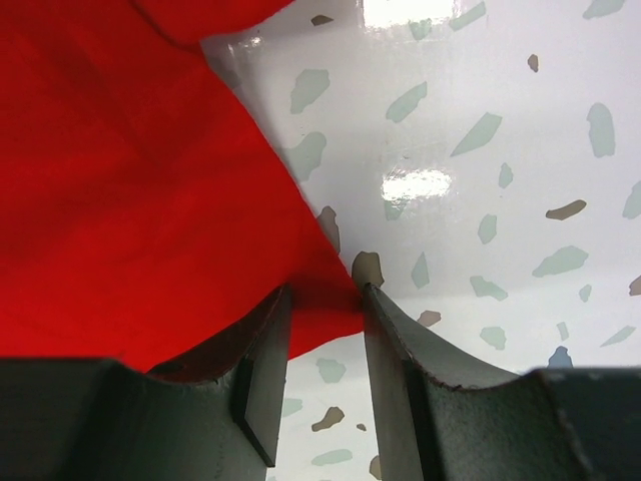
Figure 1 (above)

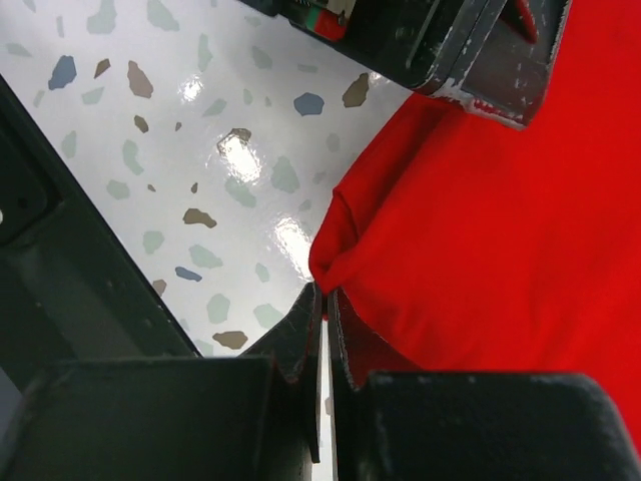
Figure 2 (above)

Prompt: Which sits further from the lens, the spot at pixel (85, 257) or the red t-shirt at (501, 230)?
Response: the spot at pixel (85, 257)

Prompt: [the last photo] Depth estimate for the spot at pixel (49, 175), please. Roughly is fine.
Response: ~222 mm

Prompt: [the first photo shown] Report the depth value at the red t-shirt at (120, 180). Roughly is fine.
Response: ~122 mm

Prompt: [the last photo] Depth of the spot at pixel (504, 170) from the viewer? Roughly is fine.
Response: ~186 mm

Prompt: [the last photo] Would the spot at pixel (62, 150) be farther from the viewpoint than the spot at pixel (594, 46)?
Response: yes

